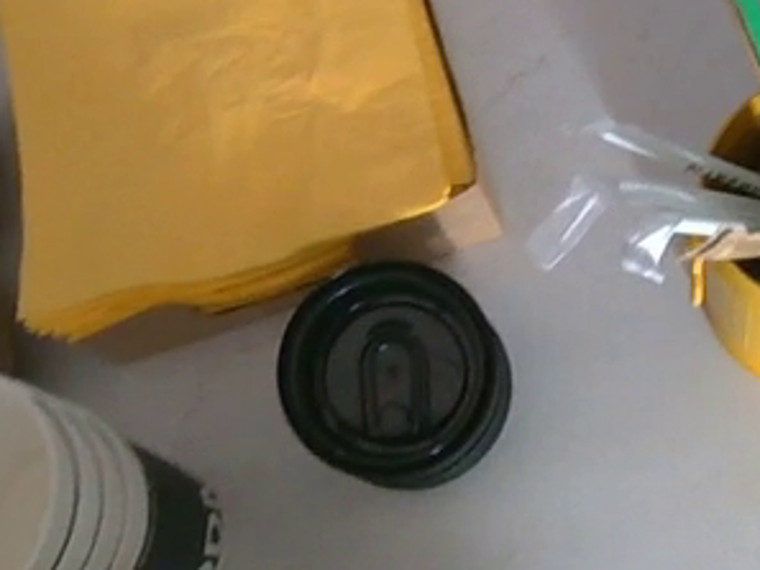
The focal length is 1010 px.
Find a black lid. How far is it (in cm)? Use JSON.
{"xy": [395, 369], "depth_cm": 42.0}
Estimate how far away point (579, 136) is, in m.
0.497
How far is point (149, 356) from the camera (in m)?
0.497
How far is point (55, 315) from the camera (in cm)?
44.1
